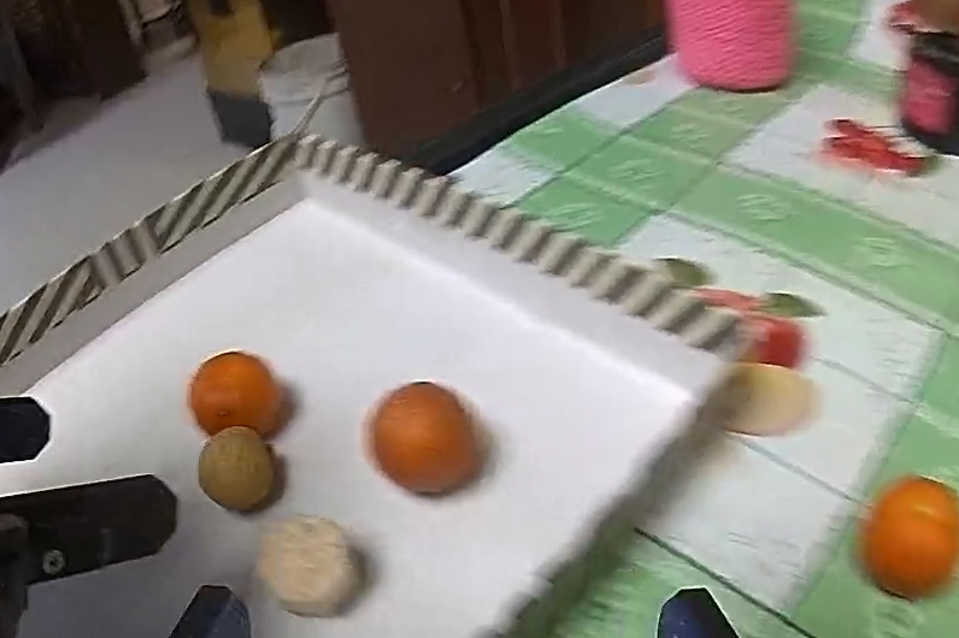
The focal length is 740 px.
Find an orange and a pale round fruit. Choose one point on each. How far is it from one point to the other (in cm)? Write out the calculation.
Orange: pixel (915, 525), depth ~ 16.3 cm
Pale round fruit: pixel (233, 471), depth ~ 21.2 cm
Difference across the image ~ 18.5 cm
Depth difference = 21.2 - 16.3 = 4.9 cm
Distance = sqrt(difference across the image**2 + depth difference**2) = sqrt(18.5**2 + 4.9**2) = 19.1 cm
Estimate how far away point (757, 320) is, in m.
0.258
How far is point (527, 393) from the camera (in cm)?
24.4
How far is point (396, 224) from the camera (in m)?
0.301
